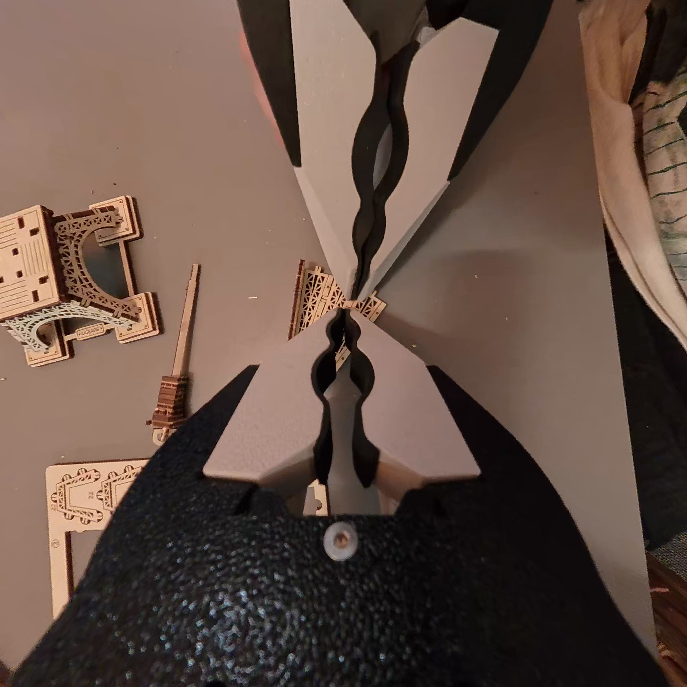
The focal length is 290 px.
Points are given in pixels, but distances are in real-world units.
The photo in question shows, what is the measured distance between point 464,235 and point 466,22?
84 millimetres

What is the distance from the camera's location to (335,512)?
157 millimetres

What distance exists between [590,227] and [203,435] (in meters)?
0.197

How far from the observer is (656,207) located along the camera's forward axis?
16.9cm

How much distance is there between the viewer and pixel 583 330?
0.485ft

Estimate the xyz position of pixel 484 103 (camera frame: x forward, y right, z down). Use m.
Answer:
(0.097, 0.048, -0.081)

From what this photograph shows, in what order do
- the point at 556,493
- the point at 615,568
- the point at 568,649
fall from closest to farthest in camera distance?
1. the point at 568,649
2. the point at 556,493
3. the point at 615,568

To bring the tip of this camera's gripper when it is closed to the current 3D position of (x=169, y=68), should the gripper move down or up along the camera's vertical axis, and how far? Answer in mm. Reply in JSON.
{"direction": "up", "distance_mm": 150}

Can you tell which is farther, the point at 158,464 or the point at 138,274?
the point at 138,274

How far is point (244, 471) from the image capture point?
65 mm

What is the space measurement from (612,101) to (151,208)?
28.5 cm

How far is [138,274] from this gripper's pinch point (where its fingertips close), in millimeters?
126

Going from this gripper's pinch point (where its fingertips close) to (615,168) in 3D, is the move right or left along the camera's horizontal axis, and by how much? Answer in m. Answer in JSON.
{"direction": "right", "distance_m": 0.166}

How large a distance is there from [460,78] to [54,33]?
0.842 feet

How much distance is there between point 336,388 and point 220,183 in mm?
136

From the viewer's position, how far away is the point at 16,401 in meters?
0.176

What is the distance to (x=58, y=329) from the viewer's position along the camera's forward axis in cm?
16.9

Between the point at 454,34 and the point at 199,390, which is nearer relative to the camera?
the point at 454,34

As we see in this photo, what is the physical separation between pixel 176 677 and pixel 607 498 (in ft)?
0.626

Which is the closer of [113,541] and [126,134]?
[113,541]

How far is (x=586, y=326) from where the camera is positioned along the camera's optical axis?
5.81 inches

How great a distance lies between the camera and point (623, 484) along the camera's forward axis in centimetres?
14.4

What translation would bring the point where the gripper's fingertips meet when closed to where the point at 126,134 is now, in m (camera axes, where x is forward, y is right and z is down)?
(0.021, -0.131, -0.112)

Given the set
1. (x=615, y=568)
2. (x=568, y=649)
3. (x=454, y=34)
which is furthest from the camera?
(x=615, y=568)

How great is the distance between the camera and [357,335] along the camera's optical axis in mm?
116

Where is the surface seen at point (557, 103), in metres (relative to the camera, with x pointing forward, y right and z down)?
(0.151, 0.112, -0.126)

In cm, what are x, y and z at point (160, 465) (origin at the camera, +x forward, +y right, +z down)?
(6.6, -4.2, 2.8)
